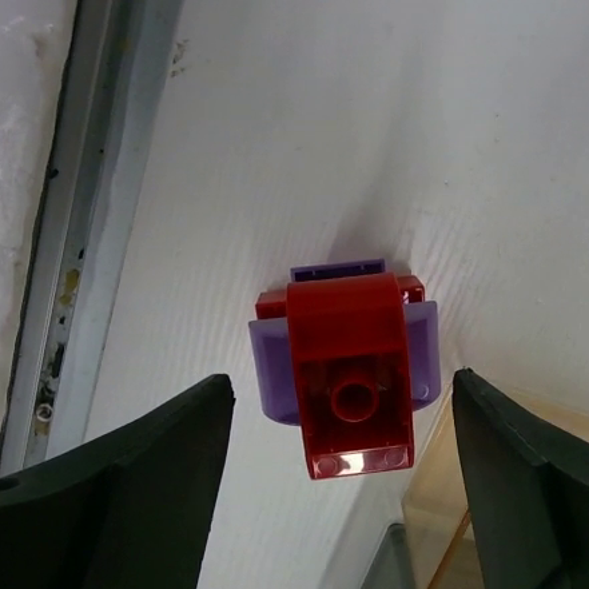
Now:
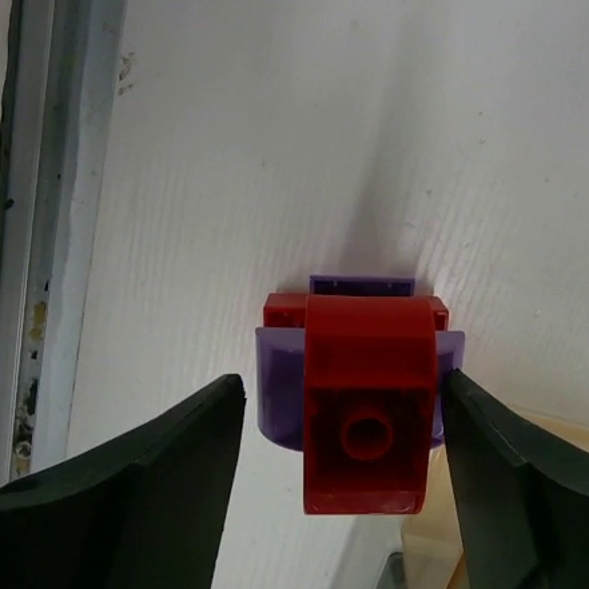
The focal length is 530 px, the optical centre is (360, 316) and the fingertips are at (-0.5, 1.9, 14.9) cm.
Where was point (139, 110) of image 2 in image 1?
[187, 93]
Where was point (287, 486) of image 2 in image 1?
[291, 458]
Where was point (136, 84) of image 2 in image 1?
[188, 69]
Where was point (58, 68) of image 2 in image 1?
[109, 52]
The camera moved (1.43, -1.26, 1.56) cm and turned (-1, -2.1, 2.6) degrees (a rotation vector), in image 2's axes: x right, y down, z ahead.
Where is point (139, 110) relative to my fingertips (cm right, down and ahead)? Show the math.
Same point in image 1: (187, 93)
Lens distortion: small
Without the rotation = (187, 93) rotated by (1, 2.1, -2.6) degrees = (197, 92)
Parallax in x = 197 - 139 = 58 px
Pixels from centre = 197 - 360 = -163 px
Depth = (focal length * move right - pixels from centre * move ahead) / parallax = (530 * 1.43 - (-163) * 1.56) / 58 = (757.9 - (-254.28)) / 58 = 1012.18 / 58 = 17.5 cm
Right of the camera = (x - centre x) * depth / focal length = (139 - 360) * 17.5 / 530 = -7.3 cm
Down from the camera = (y - centre y) * depth / focal length = (110 - 316) * 17.5 / 530 = -6.8 cm
Offset = (right, down, depth) - fingertips = (-7.3, -6.8, 17.5) - (-0.5, 1.9, 14.9) = (-6.8, -8.7, 2.6) cm
Would the fingertips close on that exact spot? no
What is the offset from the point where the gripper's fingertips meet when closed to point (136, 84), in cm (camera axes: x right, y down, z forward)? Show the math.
Same point in image 1: (188, 69)
Lens distortion: small
Without the rotation = (188, 69) rotated by (1, 2.1, -2.6) degrees = (197, 68)
Parallax in x = 197 - 136 = 61 px
Pixels from centre = 197 - 360 = -163 px
Depth = (focal length * move right - pixels from centre * move ahead) / parallax = (530 * 1.43 - (-163) * 1.56) / 61 = (757.9 - (-254.28)) / 61 = 1012.18 / 61 = 16.6 cm
Right of the camera = (x - centre x) * depth / focal length = (136 - 360) * 16.6 / 530 = -7.0 cm
Down from the camera = (y - centre y) * depth / focal length = (84 - 316) * 16.6 / 530 = -7.3 cm
Offset = (right, down, depth) - fingertips = (-7.0, -7.3, 16.6) - (-0.5, 1.9, 14.9) = (-6.5, -9.2, 1.7) cm
Would the fingertips close on that exact spot? no
